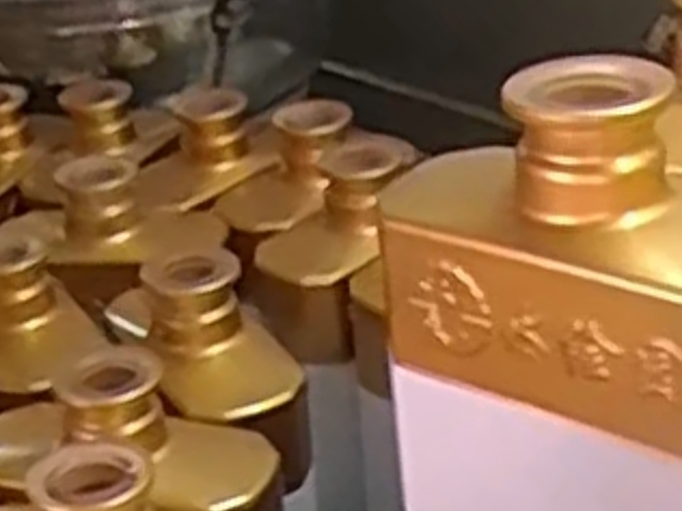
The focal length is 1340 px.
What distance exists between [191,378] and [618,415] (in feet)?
0.730

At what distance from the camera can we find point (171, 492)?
426 mm

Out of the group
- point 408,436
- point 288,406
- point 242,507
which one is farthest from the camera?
point 288,406

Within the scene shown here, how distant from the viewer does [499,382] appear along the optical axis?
13.32 inches

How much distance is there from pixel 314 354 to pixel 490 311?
260mm

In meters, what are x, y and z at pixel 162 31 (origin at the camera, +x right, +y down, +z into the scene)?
(-0.103, -0.129, 0.779)

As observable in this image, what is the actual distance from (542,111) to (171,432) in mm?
199

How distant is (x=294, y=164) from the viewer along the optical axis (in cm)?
64.6

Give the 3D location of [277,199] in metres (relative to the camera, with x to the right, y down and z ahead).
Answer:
(-0.031, -0.027, 0.659)

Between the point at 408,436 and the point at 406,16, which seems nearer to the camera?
the point at 408,436

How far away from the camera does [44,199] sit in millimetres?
671

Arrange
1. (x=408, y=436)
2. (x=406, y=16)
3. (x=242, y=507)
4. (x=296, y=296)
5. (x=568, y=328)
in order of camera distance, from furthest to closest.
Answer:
(x=406, y=16) > (x=296, y=296) > (x=242, y=507) > (x=408, y=436) > (x=568, y=328)

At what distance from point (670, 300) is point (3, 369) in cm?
31.3

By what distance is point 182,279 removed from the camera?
19.78 inches

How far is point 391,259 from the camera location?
1.132ft

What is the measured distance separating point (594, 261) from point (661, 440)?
0.044 metres

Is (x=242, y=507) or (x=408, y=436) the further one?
(x=242, y=507)

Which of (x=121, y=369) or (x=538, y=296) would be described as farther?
(x=121, y=369)

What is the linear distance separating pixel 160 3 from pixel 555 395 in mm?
505

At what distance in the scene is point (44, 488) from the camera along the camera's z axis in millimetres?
390

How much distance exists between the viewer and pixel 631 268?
0.317 meters

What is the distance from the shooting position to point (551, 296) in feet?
1.043

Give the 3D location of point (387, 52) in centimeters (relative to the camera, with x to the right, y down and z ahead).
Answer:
(3.0, -13.3, 89.4)
